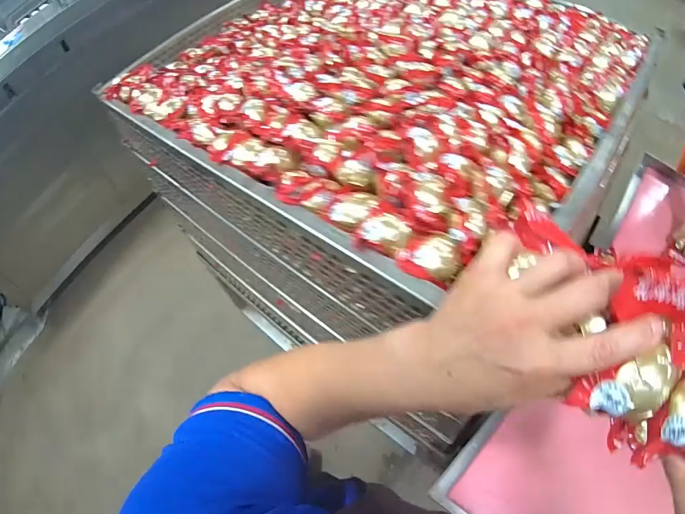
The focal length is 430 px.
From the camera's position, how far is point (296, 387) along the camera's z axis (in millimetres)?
312

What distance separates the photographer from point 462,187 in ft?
1.409

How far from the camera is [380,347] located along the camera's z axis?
269mm

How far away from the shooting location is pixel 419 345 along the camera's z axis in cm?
25.0

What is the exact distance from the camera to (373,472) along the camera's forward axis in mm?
1384

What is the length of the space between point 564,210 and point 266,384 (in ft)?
1.073

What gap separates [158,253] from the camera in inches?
83.04

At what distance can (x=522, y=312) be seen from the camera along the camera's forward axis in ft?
0.670

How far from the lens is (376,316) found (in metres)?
0.475

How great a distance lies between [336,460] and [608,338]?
1479 millimetres

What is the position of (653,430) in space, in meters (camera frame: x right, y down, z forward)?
(0.174, 0.098, 0.178)

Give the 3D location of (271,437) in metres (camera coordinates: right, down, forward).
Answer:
(-0.053, 0.132, 0.290)

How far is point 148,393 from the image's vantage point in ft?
6.079

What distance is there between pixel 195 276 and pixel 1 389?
1.322 metres

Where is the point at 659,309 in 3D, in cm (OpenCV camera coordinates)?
(17.8, 2.9, 19.1)

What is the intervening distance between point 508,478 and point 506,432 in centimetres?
8.3

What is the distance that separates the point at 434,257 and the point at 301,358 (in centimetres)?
15.7
